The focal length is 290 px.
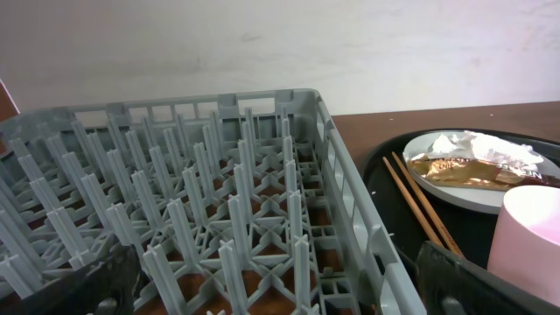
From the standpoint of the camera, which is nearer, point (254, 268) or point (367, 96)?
point (254, 268)

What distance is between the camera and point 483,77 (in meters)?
0.584

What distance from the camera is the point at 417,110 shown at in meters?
0.614

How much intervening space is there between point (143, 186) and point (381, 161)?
32.9 cm

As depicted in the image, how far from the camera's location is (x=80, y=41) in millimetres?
540

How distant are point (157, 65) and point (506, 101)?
741 mm

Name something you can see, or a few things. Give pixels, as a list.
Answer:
- rack (201, 175)

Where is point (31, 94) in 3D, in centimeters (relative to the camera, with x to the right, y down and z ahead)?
(-52.4, -13.3, 59.2)

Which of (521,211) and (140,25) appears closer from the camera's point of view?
(521,211)

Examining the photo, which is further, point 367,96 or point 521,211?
point 367,96

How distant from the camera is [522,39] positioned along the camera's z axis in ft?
1.800

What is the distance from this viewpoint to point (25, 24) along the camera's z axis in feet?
1.723

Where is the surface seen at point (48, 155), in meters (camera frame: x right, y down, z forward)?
(-0.392, -0.005, 0.475)

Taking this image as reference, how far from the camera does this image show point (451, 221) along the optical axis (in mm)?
325

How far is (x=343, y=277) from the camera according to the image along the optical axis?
0.259 m

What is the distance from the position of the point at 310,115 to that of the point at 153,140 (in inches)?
10.46

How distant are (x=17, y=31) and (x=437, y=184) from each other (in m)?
0.767

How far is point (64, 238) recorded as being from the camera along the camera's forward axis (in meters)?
0.258
